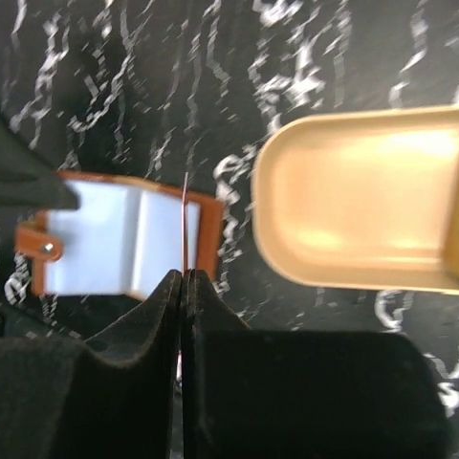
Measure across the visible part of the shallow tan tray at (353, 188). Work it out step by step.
Actual size ~ 12.5 cm
Opposite edges: (252, 184), (453, 195)
Size in the image = sqrt((453 - 252)**2 + (195 - 184)**2) = 201 px
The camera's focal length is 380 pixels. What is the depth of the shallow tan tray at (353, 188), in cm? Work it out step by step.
Distance from the camera = focal length * actual size / size in the image = 380 * 12.5 / 201 = 23.6 cm
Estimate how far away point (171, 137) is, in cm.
29.6
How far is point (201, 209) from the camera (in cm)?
29.0
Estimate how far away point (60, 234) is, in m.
0.299
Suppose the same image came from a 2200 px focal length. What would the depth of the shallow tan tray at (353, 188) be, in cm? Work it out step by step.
Distance from the camera = focal length * actual size / size in the image = 2200 * 12.5 / 201 = 136.8 cm
